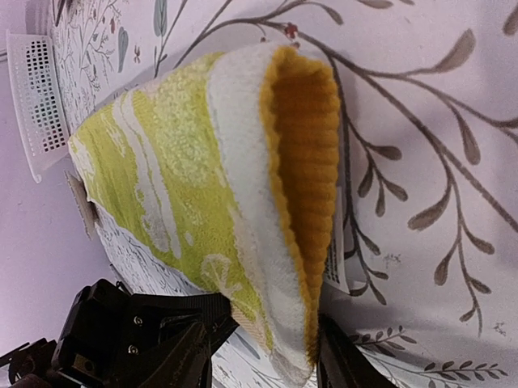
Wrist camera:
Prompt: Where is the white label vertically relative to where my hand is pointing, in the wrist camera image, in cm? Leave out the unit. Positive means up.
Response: 3.4

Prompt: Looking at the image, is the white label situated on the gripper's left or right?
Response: right

